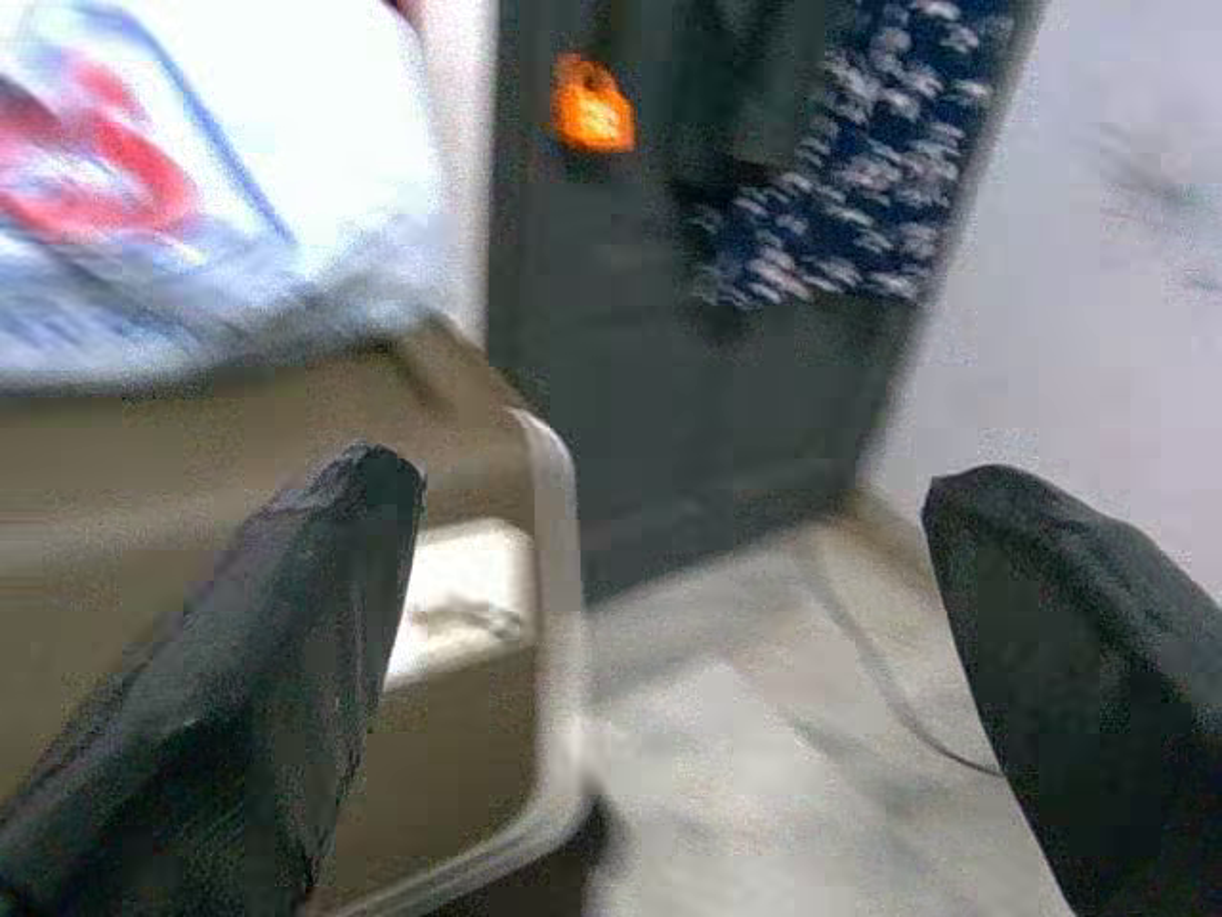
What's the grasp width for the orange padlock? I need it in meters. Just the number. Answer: 0.080
